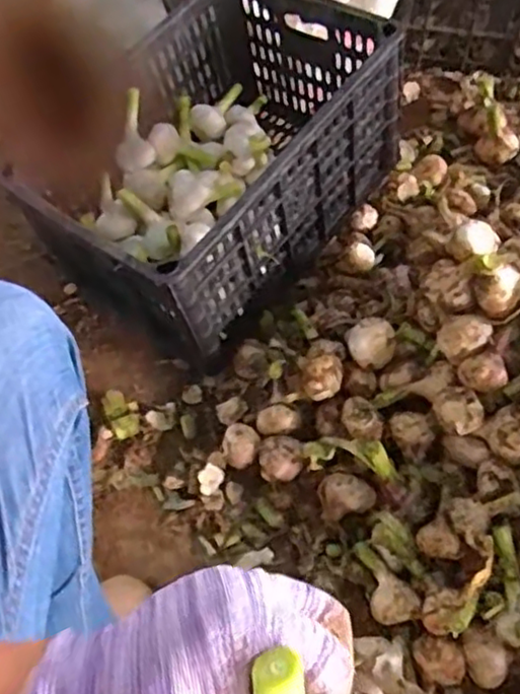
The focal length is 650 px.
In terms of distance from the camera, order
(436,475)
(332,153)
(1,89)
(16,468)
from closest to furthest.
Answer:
(16,468)
(436,475)
(332,153)
(1,89)

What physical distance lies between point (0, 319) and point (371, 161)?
59.2 centimetres

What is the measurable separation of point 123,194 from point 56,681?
66.1 cm

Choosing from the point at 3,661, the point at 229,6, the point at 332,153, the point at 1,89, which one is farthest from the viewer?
the point at 1,89

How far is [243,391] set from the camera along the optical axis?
804mm

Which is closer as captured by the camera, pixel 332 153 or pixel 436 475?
pixel 436 475

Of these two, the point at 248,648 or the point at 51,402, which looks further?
the point at 51,402

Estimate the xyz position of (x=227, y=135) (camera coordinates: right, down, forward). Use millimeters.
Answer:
(-46, -295, 887)

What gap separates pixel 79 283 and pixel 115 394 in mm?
185

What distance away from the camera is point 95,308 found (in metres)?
0.866

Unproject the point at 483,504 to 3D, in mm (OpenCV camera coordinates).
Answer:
(213, 150, 638)

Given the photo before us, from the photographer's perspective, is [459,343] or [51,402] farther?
[459,343]

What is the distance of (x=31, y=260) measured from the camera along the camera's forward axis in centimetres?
94.0

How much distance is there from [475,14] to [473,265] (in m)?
0.674

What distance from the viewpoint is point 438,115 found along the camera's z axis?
109.1cm

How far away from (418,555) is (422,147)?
671 millimetres

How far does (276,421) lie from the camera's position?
2.433 ft

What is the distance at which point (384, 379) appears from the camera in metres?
0.732

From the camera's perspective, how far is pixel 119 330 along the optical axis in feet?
2.769

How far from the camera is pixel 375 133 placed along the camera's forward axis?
83.6 cm

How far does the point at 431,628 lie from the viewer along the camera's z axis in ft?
2.040

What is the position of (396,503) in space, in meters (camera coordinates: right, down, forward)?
(0.143, 0.163, 0.695)

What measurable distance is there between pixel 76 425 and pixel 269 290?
422 mm
